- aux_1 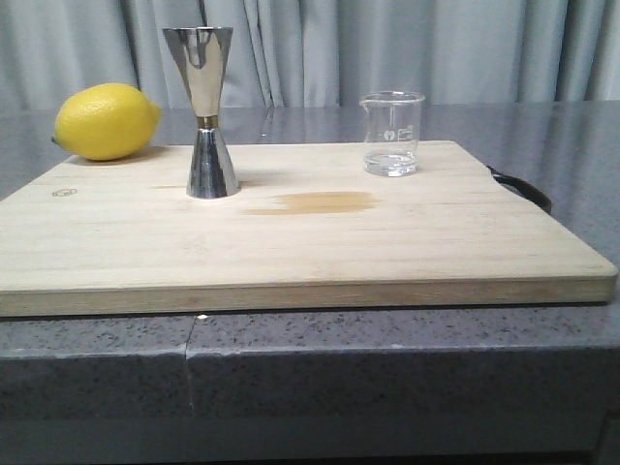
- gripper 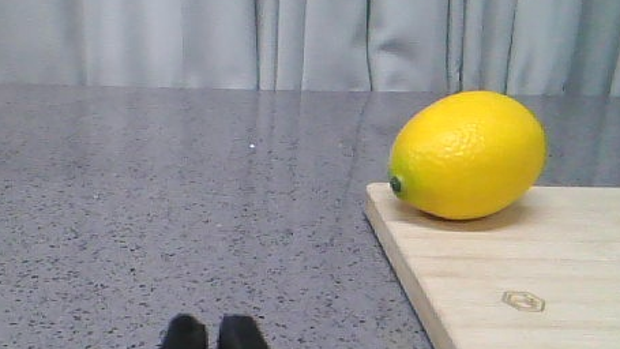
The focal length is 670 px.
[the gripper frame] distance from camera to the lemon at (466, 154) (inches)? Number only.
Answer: 13.3
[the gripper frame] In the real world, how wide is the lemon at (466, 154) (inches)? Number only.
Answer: 3.2
